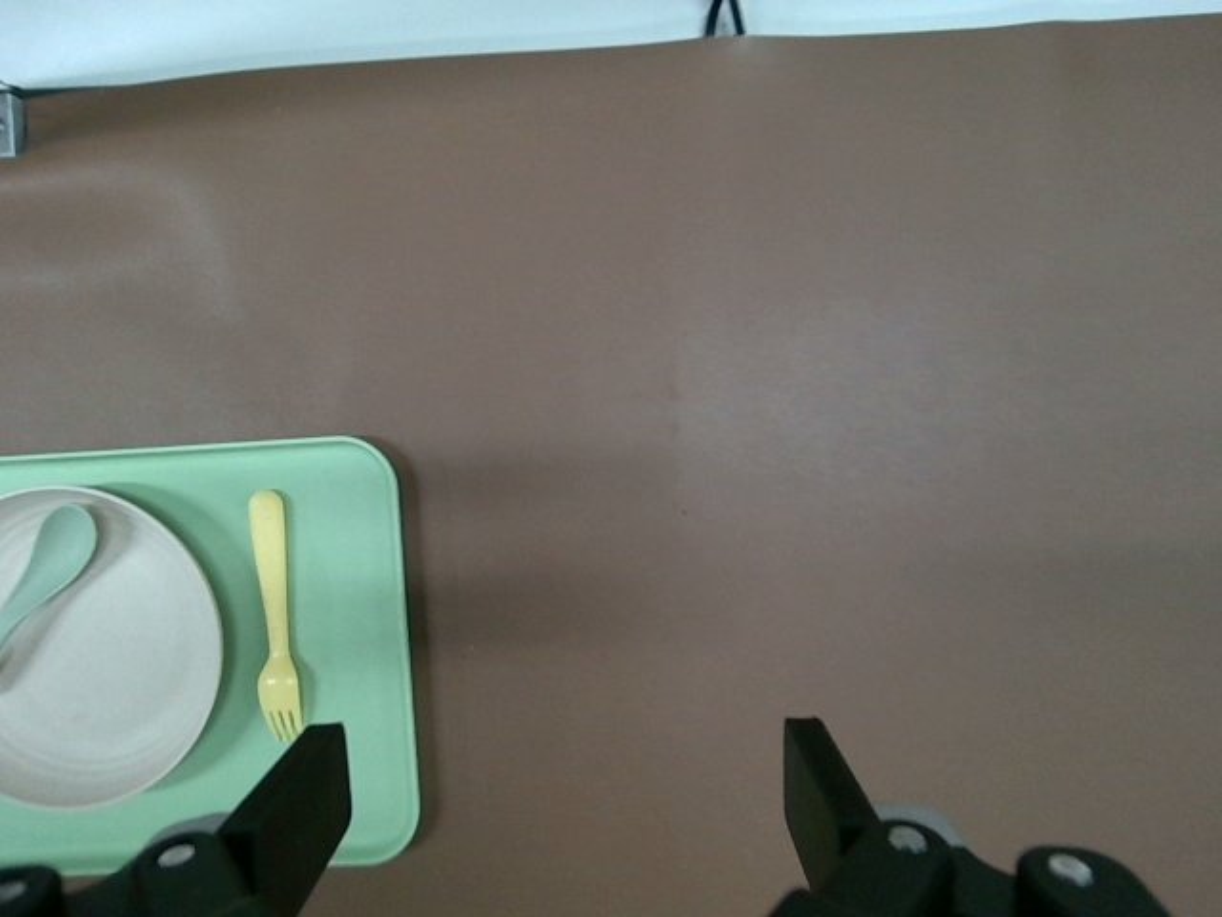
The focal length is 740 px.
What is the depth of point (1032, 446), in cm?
44.0
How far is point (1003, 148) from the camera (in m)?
0.436
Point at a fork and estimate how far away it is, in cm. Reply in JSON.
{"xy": [277, 679], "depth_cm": 45.5}
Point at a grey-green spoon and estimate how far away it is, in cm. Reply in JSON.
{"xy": [65, 543], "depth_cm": 44.7}
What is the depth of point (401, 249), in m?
0.454
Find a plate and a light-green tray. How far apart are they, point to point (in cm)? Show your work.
Plate: at (111, 669), depth ~ 46.3 cm
Light-green tray: at (337, 482), depth ~ 45.6 cm
Gap across the image ~ 18.9 cm
Depth gap = 46.3 - 45.6 = 0.7 cm
Total distance = sqrt(gap across the image**2 + depth gap**2) = sqrt(18.9**2 + 0.7**2) = 18.9 cm
